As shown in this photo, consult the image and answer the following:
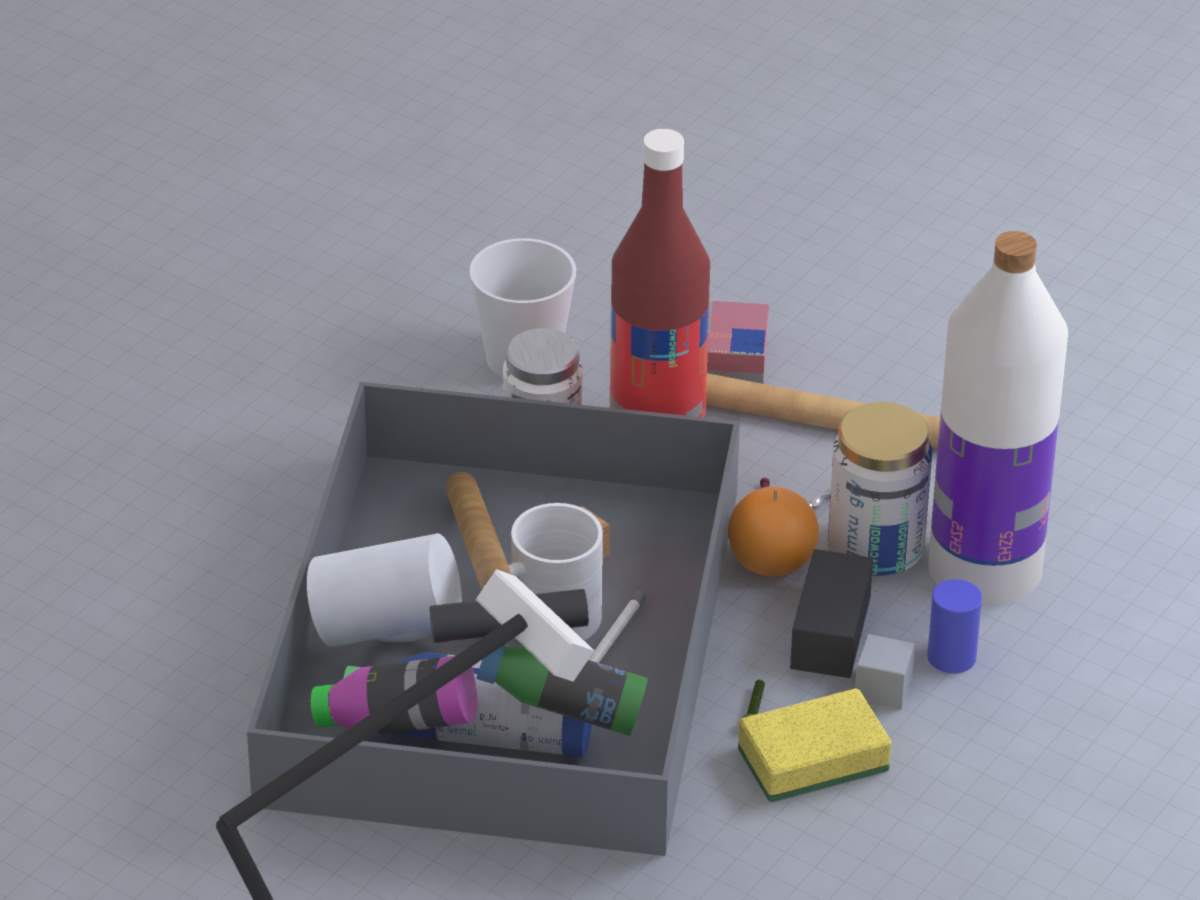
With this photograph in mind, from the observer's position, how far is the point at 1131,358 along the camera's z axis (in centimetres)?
323.8

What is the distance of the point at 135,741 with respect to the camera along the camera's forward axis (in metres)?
2.882

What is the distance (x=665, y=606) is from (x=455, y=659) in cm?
44.4

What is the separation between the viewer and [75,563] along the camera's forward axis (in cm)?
303.2

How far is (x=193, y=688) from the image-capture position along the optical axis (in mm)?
2926

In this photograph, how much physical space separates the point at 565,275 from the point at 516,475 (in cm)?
18.6

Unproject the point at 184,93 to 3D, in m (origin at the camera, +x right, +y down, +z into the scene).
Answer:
(-0.371, -0.318, 3.519)

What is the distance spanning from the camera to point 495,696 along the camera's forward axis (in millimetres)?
2836

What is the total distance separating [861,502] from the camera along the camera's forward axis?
2.978 metres

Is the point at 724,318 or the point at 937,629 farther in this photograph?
the point at 724,318

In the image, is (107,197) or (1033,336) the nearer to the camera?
(1033,336)

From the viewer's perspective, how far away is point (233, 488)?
310.2cm

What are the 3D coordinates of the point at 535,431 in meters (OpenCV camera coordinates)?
(-0.050, -0.014, 3.086)

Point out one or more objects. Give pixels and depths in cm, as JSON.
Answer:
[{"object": "block", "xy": [885, 670], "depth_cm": 289.5}]

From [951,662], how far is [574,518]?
11.87 inches

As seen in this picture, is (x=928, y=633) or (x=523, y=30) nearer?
(x=928, y=633)

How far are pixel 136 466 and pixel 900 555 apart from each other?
61.0 centimetres

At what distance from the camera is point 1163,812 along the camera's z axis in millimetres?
2835
